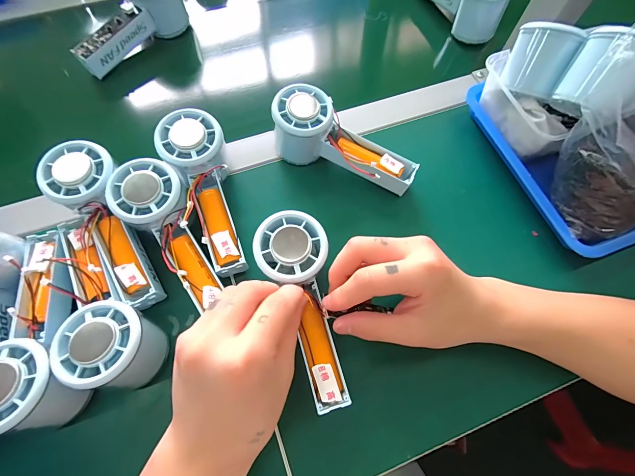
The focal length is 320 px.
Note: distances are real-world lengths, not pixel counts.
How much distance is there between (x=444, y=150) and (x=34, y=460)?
18.85 inches

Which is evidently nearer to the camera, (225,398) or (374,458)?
(225,398)

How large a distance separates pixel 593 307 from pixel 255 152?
0.34 meters

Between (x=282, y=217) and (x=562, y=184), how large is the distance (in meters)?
0.26

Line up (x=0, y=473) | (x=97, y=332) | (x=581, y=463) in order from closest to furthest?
(x=97, y=332)
(x=0, y=473)
(x=581, y=463)

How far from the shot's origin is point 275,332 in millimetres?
191

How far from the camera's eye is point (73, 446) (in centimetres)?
27.0

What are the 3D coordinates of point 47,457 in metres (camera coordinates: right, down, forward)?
(-0.220, 0.179, 0.258)

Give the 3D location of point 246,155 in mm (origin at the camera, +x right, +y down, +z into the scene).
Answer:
(-79, -92, 356)

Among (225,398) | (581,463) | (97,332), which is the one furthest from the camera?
(581,463)

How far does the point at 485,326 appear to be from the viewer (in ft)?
0.77

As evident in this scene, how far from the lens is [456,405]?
10.90 inches

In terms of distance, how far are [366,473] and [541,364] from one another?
168 mm

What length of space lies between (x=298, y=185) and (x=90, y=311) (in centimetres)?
21.2

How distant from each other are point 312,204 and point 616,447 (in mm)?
914

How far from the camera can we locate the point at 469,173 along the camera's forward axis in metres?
0.35

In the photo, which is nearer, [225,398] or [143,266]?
[225,398]

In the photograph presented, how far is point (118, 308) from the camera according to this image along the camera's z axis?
0.23 meters

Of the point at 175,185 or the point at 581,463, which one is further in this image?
the point at 581,463

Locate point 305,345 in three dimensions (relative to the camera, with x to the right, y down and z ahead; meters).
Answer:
(-0.010, 0.084, 0.248)

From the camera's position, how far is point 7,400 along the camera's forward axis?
202mm

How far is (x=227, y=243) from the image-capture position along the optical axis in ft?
0.91

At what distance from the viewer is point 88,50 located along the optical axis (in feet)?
1.18
